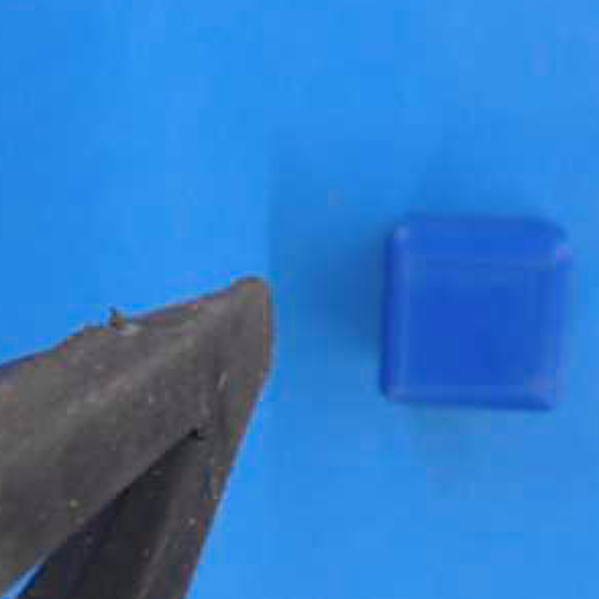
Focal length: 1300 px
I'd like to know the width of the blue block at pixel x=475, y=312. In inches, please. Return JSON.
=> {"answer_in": 1.6}
